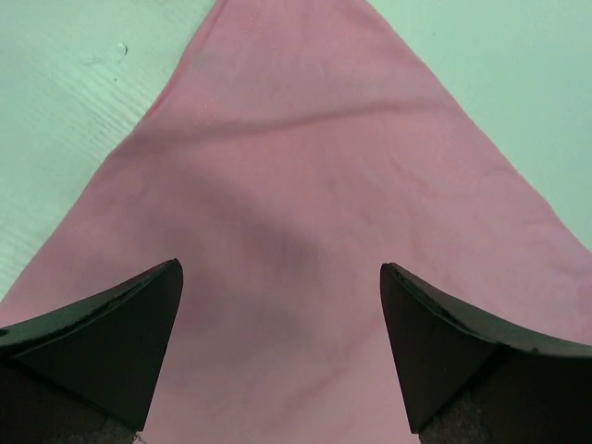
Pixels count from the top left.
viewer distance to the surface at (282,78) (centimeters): 20.1
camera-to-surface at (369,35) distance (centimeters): 21.5
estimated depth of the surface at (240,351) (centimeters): 21.0
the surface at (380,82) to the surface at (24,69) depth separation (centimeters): 5.6
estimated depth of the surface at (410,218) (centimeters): 23.7
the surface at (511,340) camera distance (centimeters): 7.2
